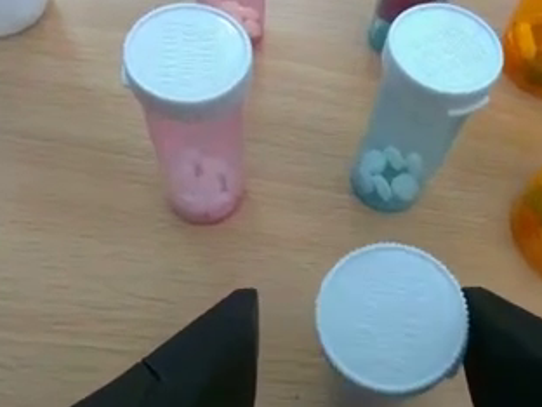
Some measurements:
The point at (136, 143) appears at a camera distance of 181 mm.
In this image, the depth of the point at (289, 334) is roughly 155 mm.
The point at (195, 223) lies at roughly 168 mm from the camera.
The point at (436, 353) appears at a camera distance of 89 mm.
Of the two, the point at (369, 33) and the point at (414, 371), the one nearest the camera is the point at (414, 371).
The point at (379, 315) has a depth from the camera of 94 mm.
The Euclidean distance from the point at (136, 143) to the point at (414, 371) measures 121 mm.
